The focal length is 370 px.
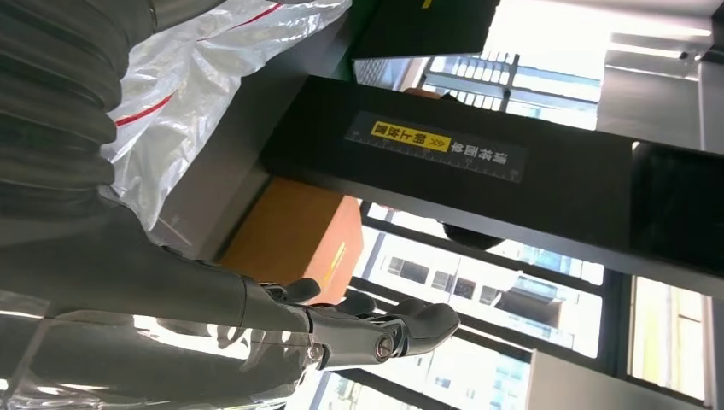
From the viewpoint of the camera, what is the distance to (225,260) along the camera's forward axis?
1.588ft

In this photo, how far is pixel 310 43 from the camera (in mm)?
505

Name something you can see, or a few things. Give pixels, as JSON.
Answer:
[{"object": "package", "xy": [213, 76]}]
